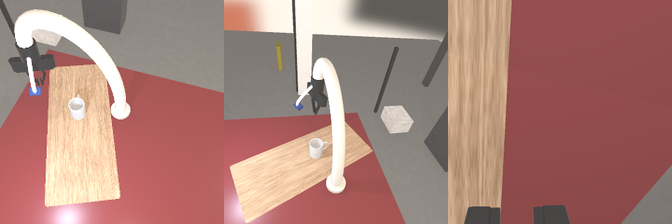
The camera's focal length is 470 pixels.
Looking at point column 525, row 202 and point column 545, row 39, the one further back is point column 525, row 202.
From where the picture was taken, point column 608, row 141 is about 30.7 cm away.
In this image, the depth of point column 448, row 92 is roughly 27.1 cm.
